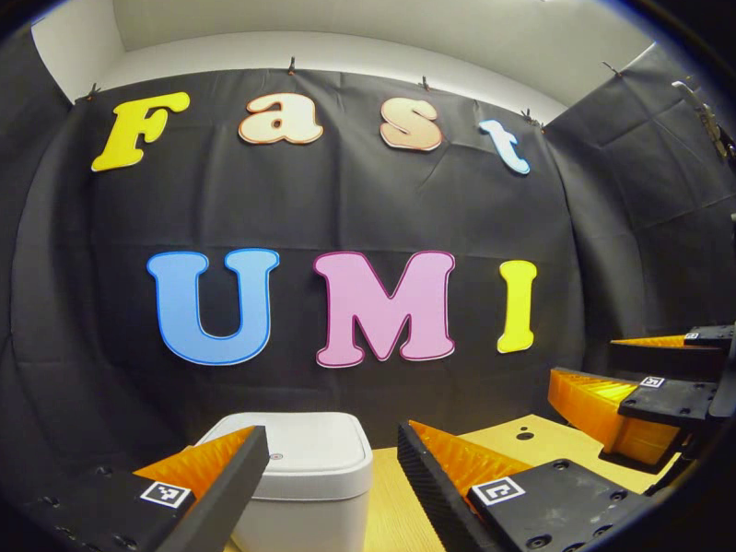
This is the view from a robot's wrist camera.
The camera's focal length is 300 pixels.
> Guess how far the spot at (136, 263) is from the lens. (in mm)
Along the camera's viewing axis, the spot at (136, 263) is 588 millimetres out.
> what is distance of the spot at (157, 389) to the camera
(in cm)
The distance from the camera to the spot at (157, 389) is 58.9 centimetres.
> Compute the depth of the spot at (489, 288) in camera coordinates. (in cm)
The camera sees the spot at (489, 288) at a depth of 78.7 centimetres.
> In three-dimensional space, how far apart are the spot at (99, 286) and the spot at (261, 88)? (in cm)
A straight line from the spot at (99, 286) to the spot at (261, 88) would be 80.9 centimetres long.
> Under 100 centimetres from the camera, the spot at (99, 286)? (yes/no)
Yes.
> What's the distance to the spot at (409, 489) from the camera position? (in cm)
From where the picture was taken, the spot at (409, 489) is about 50.3 centimetres away.
